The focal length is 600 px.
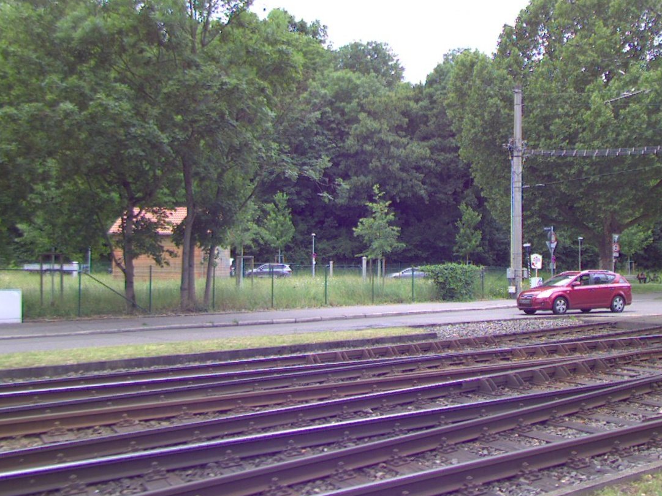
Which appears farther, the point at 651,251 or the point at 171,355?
the point at 651,251

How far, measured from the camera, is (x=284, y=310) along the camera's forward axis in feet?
68.7

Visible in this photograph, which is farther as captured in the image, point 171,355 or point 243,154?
point 243,154

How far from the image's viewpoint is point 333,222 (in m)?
63.5

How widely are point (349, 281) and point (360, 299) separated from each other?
140cm

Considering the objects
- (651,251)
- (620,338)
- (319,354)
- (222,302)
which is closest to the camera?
(319,354)

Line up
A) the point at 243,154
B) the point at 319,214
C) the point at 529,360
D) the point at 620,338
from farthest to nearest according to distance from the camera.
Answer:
the point at 319,214, the point at 243,154, the point at 620,338, the point at 529,360

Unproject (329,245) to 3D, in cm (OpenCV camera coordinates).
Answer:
(-10, -26, 5971)

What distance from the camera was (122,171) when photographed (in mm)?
18442

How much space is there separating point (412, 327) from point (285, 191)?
44.1 metres

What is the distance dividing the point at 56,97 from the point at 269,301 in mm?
9989

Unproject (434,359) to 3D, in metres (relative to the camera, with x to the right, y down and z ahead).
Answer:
(1.73, 1.78, 9.97)

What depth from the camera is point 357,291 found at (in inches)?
1054

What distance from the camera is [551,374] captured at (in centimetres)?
880

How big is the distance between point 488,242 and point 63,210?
51941mm

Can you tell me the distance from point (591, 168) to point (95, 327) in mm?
31181

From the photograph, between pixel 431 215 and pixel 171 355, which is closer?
pixel 171 355

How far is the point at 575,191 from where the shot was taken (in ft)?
137

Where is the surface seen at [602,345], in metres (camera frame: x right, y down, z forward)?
(5.49, 1.90, 11.94)

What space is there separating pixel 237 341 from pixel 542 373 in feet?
17.2

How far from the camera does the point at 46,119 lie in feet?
54.8

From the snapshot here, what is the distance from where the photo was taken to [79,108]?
17749mm

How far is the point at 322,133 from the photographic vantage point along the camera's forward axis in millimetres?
61083
